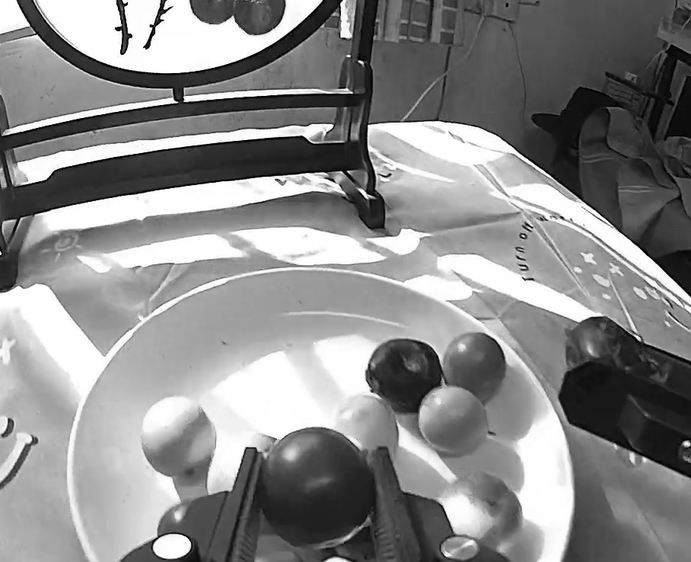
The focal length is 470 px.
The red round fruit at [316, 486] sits 100 millimeters from the camera.
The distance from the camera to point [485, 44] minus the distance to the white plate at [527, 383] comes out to 836 millimeters.
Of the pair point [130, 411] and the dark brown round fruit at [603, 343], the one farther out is point [130, 411].
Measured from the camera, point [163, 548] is 70 millimeters away.
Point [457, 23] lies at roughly 899 millimeters from the camera.
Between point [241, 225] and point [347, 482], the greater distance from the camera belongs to point [241, 225].
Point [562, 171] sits 1168 millimeters from the camera.
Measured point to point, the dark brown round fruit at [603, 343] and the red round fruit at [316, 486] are 86 millimeters apart.
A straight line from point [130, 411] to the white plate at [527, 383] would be 229 millimeters long.
